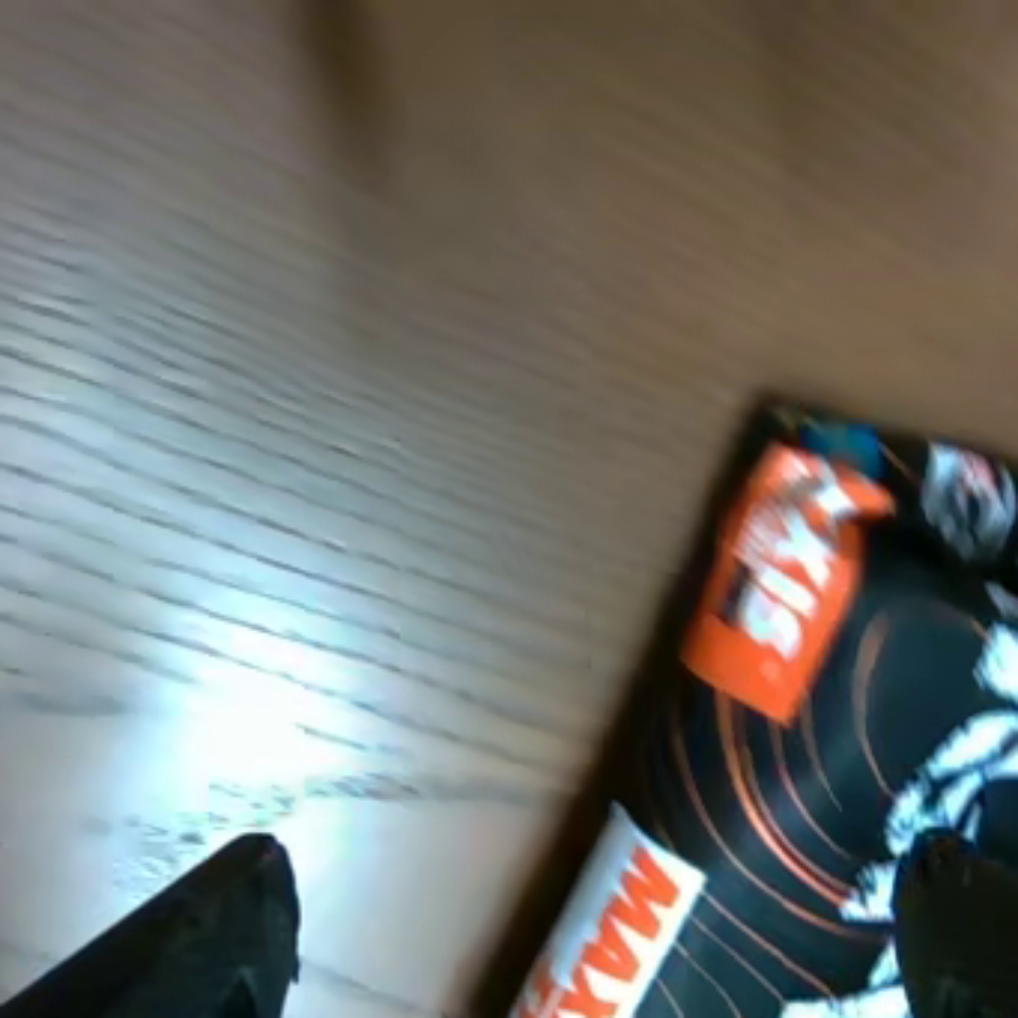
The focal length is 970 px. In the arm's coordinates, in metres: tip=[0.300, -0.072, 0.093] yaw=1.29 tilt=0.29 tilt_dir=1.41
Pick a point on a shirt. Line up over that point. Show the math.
Shirt: at (891, 688)
Spot straight below the gripper: (440, 495)
Error right in the picture ≈ 0.076 m
Error up in the picture ≈ -0.028 m
Picture right, in the arm's axes = (cos(yaw), sin(yaw)) = (cos(1.29), sin(1.29)) = (0.277, 0.961)
Picture up, in the arm's axes = (-sin(yaw), cos(yaw)) = (-0.961, 0.277)
Move = error right × picture right + error up × picture up = 0.076 × (0.277, 0.961) + (-0.028) × (-0.961, 0.277) = (0.048, 0.065) m
Target = tip + move = (0.300, -0.072) + (0.048, 0.065) = (0.348, -0.007) m
Distance to move = √(0.048² + 0.065²) = 0.081 m
Lined up before moving (within 0.02 m)? 0.081 ≥ 0.02, so no
